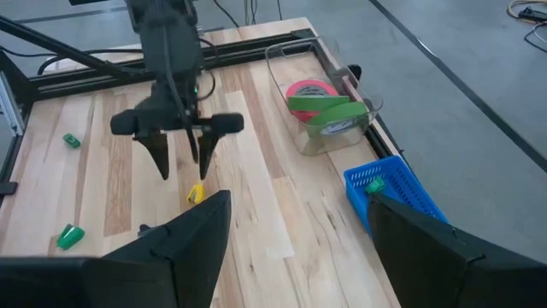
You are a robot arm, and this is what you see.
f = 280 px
- Estimate how far the blue slotted plastic basket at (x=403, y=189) sits to the left or right of the gripper tips. Answer in centimetres.
- 22.1 centimeters to the right.
- Find the distance between the blue slotted plastic basket and the camera. Answer in centimetres.
- 49.7 centimeters.
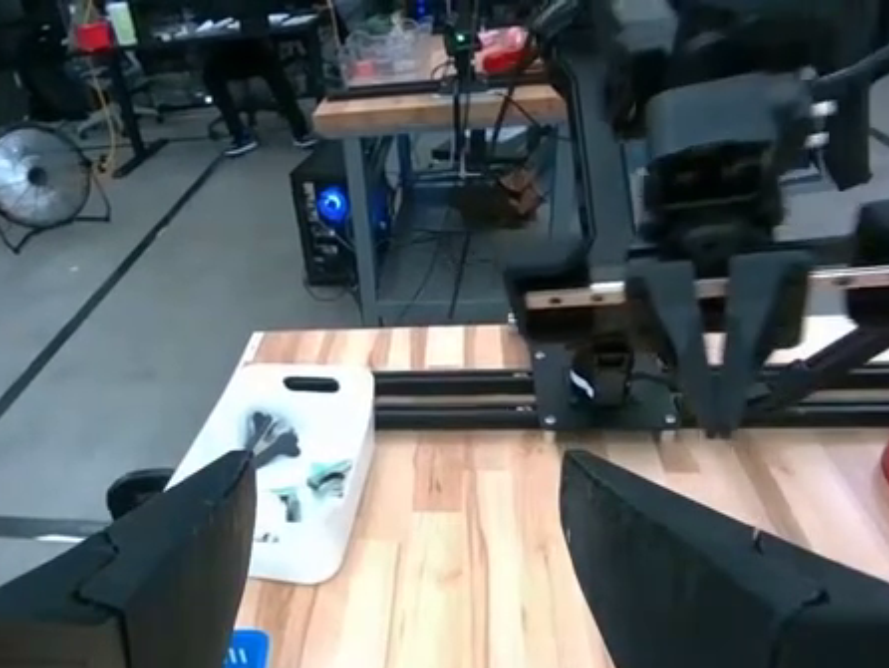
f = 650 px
- Estimate how far the blue slotted plastic basket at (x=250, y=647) sits to the left or right of the gripper tips. Answer in centimetres.
- 7.9 centimeters to the left.
- Find the distance between the blue slotted plastic basket and the camera. Answer in centimetres.
- 42.5 centimeters.
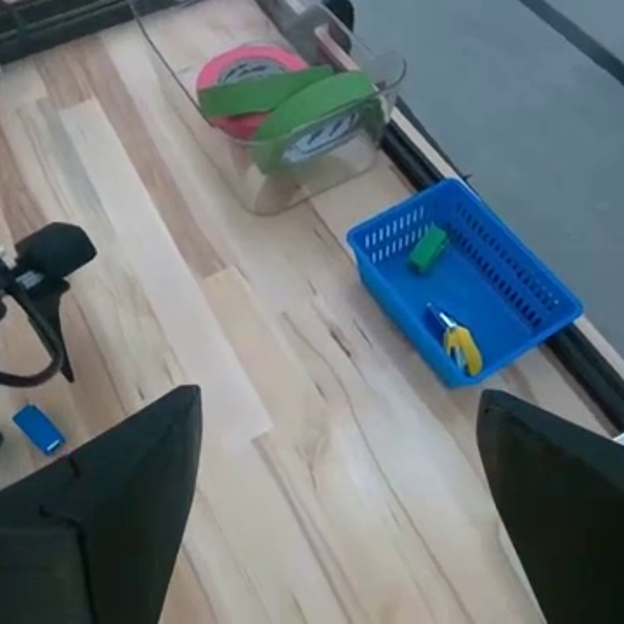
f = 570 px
- Estimate how far the tape at (x=281, y=148) sits to the left or right of the gripper tips. Answer in centimetres.
- 1.7 centimeters to the left.
- Find the distance between the blue basket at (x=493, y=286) and the camera. Answer in centimetres.
- 47.9 centimeters.
